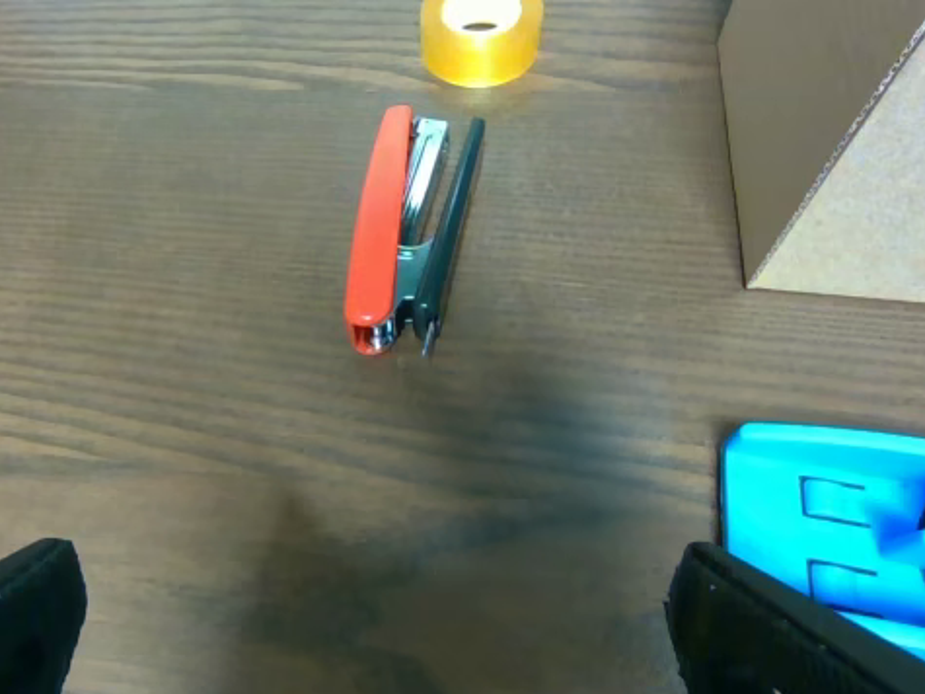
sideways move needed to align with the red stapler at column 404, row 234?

right 0.5 inches

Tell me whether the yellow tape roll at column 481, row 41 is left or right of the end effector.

right

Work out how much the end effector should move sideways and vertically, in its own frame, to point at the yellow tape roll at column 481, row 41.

right 1.8 inches, up 2.9 inches

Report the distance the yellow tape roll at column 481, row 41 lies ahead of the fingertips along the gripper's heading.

8.6 inches

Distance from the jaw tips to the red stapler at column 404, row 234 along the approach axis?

5.5 inches

